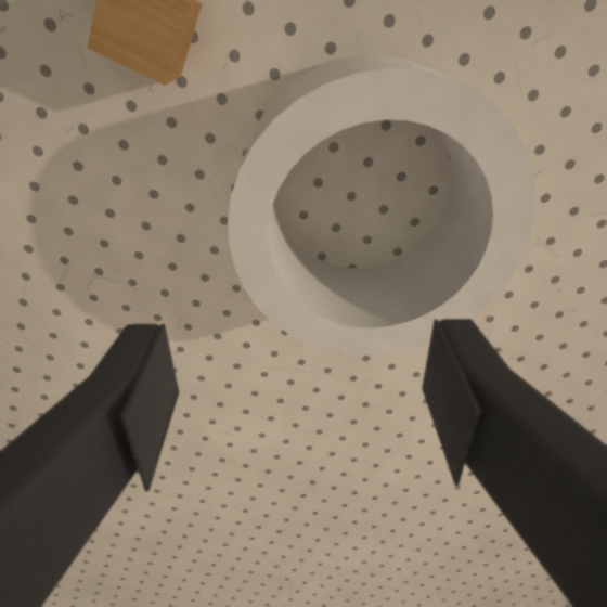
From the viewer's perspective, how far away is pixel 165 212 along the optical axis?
198 mm

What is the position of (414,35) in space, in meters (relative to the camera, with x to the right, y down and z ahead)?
(0.040, -0.097, 0.163)

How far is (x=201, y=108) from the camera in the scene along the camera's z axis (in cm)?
17.5

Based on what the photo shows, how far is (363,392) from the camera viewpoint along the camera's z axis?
25.9 cm

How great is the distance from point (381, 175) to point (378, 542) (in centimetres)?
28.4

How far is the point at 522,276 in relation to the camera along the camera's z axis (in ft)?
0.716

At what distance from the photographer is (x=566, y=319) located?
0.232m

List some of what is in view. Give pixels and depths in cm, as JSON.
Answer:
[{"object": "block", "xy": [145, 35], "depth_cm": 14.0}]

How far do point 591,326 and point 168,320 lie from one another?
21.9 centimetres

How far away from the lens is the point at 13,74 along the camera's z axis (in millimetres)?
168

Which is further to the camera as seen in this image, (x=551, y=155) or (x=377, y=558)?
(x=377, y=558)

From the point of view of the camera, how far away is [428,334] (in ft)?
0.578

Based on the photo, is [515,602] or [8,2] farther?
[515,602]

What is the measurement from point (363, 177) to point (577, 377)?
6.82 inches

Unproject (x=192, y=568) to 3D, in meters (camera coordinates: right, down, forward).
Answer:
(-0.089, 0.213, 0.362)

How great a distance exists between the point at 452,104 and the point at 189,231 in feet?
0.400

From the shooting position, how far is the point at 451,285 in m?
0.171
